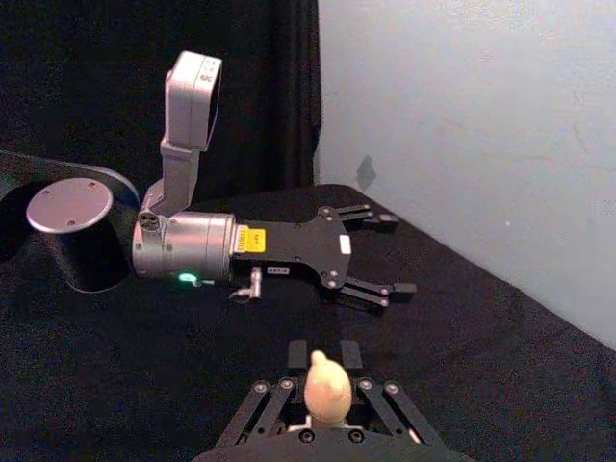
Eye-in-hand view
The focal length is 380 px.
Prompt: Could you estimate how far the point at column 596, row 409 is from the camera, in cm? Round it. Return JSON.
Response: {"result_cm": 33}

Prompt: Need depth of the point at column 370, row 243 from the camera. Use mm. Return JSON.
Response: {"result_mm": 598}

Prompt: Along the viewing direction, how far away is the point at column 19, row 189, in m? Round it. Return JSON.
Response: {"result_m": 0.29}

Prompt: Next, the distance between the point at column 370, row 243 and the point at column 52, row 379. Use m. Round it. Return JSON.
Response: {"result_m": 0.43}

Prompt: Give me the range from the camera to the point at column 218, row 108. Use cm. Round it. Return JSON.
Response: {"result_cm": 85}

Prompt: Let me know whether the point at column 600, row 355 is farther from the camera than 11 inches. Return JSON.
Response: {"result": true}

